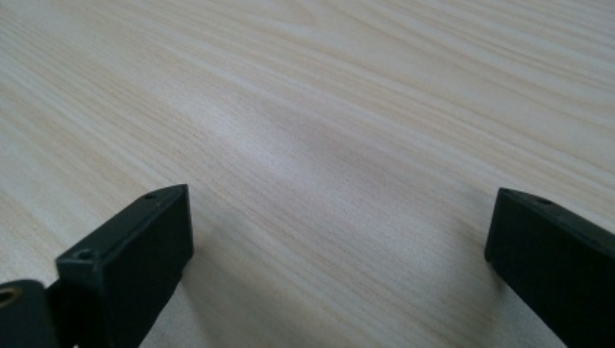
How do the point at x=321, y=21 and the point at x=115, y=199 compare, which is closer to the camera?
point at x=115, y=199
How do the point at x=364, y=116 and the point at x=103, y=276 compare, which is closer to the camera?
point at x=103, y=276
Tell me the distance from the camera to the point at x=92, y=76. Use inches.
5.2
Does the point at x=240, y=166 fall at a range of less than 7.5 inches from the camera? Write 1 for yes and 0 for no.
1
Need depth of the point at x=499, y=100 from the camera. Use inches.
5.0
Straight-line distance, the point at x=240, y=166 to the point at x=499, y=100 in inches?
4.2
